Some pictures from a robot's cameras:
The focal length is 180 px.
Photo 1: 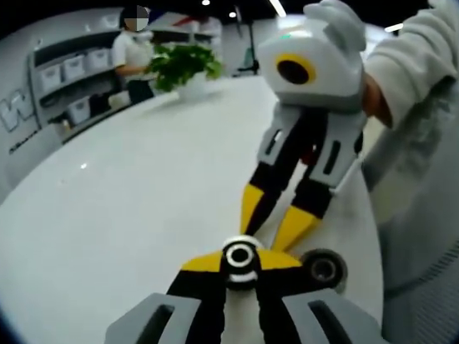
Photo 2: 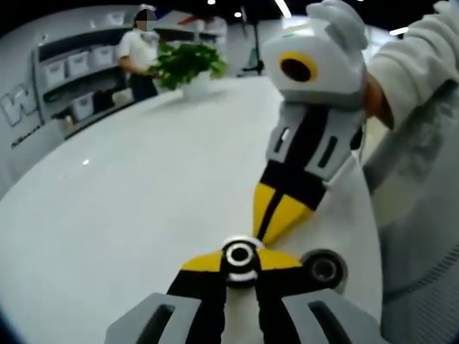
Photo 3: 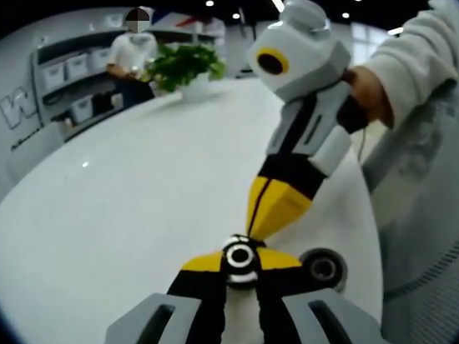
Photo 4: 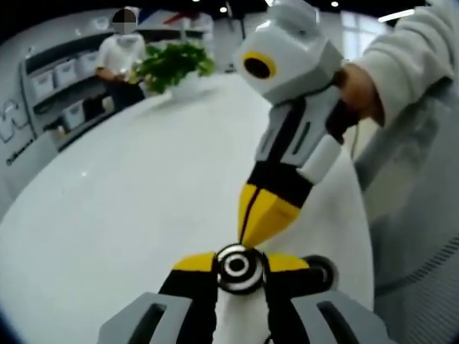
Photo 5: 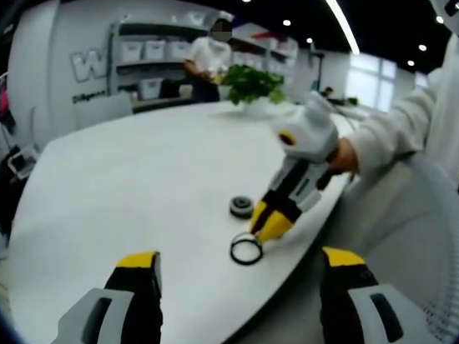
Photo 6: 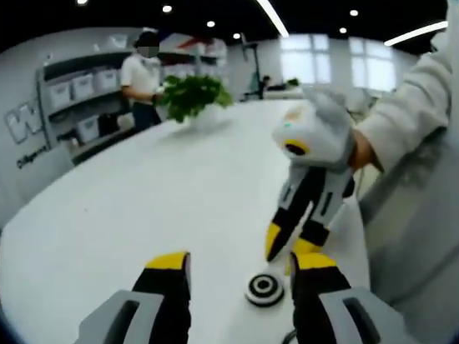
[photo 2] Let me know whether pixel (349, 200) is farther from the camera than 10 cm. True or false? True.
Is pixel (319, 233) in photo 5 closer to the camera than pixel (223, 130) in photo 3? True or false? True.
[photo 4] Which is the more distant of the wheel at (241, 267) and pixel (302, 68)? The wheel at (241, 267).
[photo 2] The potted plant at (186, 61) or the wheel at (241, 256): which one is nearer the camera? The wheel.
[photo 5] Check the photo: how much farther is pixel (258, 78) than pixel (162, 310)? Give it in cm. Around 67.8 cm.
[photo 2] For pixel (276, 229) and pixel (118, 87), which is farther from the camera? Pixel (118, 87).
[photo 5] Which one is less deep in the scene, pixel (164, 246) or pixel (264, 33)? Pixel (164, 246).
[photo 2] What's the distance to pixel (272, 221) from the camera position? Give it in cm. Around 13.9 cm.
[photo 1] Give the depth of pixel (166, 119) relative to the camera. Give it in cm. Around 54.8 cm.
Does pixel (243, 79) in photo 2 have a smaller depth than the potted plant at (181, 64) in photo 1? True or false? False.
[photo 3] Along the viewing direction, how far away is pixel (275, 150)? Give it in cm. Around 14.1 cm.
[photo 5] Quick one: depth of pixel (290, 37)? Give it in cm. Around 351.9 cm.
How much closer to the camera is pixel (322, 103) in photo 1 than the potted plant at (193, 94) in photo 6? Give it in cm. 60.4 cm.
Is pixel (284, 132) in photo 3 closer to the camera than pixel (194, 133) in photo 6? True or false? True.
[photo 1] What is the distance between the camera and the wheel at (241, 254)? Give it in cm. Around 12.4 cm.
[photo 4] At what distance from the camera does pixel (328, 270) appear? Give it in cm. Around 10.8 cm.
